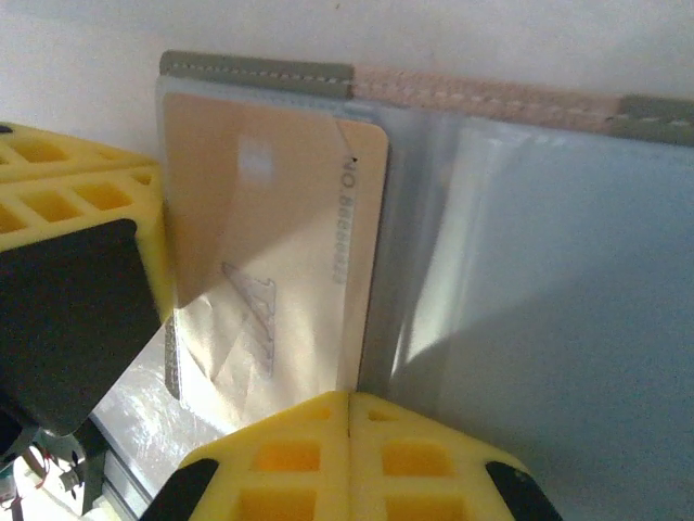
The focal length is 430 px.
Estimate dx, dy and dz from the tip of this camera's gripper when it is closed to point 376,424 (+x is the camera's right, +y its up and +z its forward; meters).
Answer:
(0.004, 0.005, -0.019)

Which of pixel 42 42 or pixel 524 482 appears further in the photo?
pixel 42 42

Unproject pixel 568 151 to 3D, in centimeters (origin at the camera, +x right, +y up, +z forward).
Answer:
(3.4, 1.7, 6.4)

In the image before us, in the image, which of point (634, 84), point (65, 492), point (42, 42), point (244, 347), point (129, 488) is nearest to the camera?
point (634, 84)

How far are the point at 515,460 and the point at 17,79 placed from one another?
0.206 meters

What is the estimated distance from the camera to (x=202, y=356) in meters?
0.122

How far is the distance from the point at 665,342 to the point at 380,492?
0.047 metres

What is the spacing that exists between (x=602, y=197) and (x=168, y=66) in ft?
0.347

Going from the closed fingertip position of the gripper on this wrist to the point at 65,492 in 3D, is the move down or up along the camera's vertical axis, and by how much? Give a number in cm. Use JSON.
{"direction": "down", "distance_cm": 9.4}

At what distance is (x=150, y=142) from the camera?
0.408 ft

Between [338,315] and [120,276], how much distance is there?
4.8 cm

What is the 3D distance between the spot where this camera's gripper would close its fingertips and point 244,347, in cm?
3.4

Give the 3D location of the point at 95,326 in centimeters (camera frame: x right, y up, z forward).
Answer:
(-5.4, -1.4, 9.3)

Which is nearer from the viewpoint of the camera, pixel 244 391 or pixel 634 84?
pixel 634 84

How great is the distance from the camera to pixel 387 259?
0.086m

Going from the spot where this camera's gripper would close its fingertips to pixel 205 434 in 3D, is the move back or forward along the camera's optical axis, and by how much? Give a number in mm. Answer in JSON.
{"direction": "forward", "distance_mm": 56}

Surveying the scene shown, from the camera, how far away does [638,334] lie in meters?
0.065

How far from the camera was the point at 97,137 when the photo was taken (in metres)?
0.141

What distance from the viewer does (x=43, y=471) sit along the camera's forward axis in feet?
0.807

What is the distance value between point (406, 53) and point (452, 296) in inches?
1.76

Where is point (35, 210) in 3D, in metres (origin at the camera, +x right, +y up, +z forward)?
(-0.065, 0.011, 0.088)

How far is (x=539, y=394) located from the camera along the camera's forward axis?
76 millimetres

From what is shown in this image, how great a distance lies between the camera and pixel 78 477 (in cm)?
21.9

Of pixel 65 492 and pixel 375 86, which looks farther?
pixel 65 492

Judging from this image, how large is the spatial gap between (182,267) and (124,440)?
0.130m

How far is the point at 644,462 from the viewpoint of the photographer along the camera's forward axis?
69 mm

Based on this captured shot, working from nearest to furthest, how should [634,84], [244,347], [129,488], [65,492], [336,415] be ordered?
[634,84]
[336,415]
[244,347]
[129,488]
[65,492]
